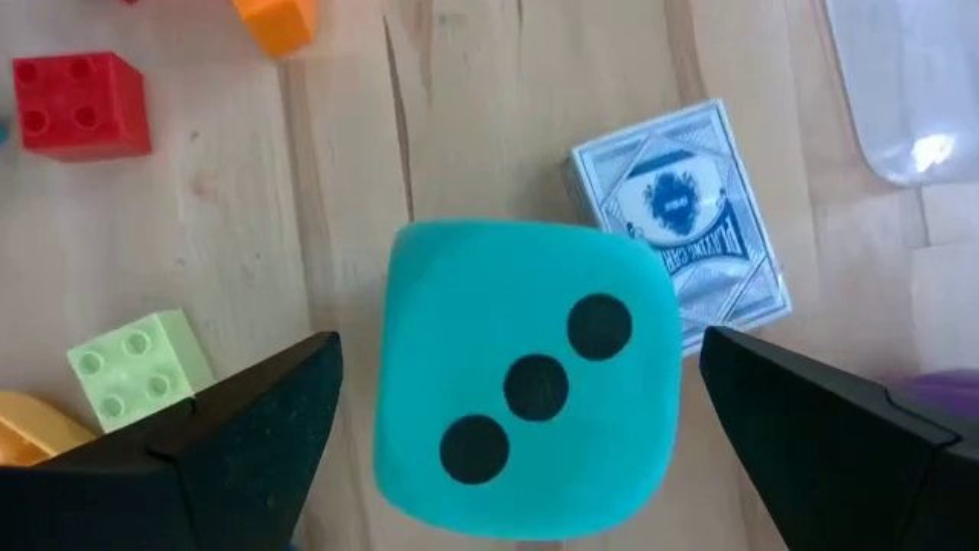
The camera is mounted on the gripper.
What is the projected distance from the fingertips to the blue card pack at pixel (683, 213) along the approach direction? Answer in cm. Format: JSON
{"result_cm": 9.9}
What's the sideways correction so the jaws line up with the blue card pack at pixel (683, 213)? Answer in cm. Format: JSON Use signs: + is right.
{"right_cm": 6.8}
